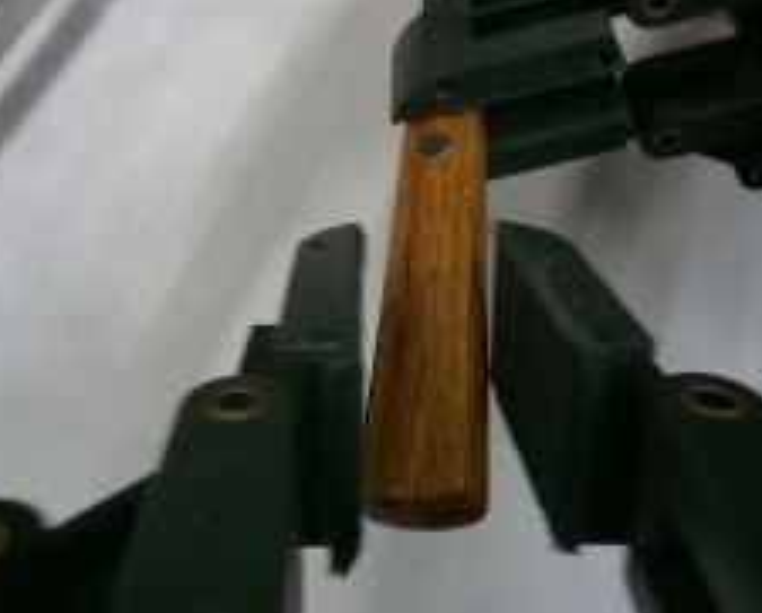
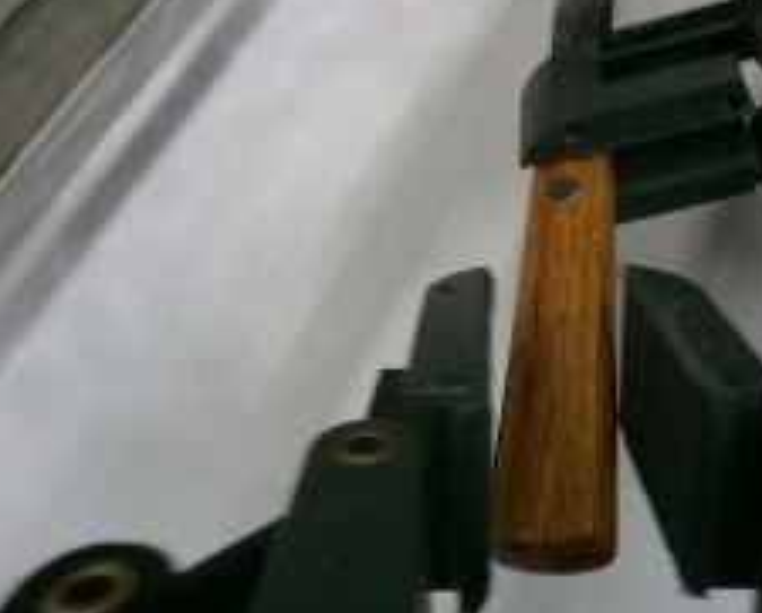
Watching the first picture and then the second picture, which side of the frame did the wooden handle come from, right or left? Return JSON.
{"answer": "left"}
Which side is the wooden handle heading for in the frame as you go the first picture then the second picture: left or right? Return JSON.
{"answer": "right"}
